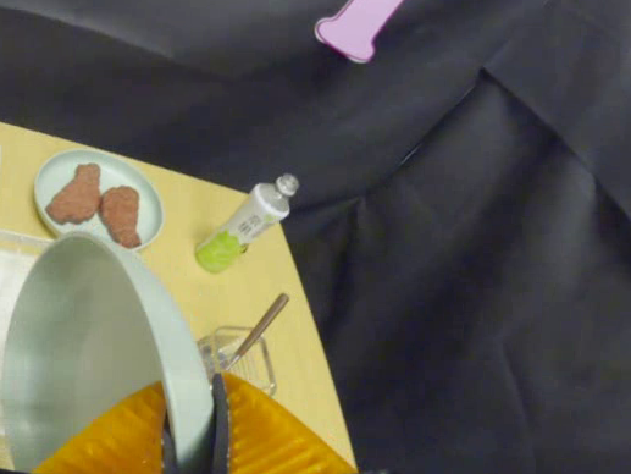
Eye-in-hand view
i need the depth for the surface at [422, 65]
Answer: Around 81.1 cm.
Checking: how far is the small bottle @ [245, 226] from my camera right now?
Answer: Around 54.6 cm.
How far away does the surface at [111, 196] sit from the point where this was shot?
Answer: Around 52.0 cm.
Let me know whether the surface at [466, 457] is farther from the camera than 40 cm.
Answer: Yes.
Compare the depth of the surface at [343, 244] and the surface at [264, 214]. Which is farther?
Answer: The surface at [343, 244].
